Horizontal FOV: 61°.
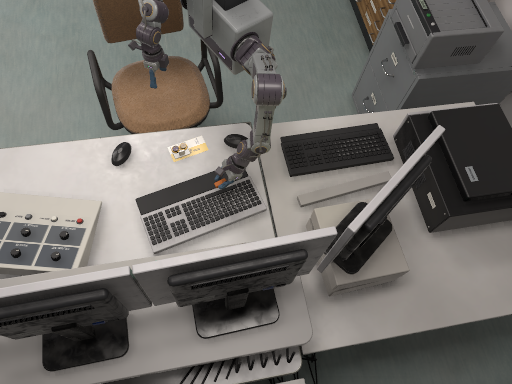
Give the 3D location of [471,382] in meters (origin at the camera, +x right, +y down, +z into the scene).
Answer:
(1.081, 0.956, 2.159)

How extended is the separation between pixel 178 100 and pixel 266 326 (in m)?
1.286

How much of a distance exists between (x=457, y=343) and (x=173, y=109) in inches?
74.40

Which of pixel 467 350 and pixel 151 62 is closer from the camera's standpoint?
pixel 151 62

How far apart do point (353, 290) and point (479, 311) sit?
1.529 ft

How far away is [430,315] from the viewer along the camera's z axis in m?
1.535

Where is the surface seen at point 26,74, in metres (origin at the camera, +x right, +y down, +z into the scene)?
(-1.471, -0.753, 2.759)

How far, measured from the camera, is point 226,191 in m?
1.659

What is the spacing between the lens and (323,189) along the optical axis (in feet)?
5.550

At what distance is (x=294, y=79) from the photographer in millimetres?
2917

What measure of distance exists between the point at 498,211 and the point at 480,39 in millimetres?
870

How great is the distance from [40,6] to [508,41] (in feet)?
9.761

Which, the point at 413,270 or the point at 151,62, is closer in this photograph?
the point at 151,62

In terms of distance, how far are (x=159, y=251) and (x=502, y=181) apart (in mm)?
1261

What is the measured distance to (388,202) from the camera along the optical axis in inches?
43.59

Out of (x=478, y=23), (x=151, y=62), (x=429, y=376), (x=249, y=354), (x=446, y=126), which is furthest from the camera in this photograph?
(x=429, y=376)

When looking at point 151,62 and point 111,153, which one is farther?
point 111,153

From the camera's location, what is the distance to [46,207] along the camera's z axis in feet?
5.139

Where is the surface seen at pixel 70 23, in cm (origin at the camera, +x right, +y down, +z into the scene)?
(-128.2, -116.5, 297.5)

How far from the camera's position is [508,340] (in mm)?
2265

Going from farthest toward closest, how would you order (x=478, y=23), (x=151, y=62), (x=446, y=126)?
(x=478, y=23), (x=446, y=126), (x=151, y=62)

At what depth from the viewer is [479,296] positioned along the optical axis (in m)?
1.580

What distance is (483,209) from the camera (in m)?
1.545
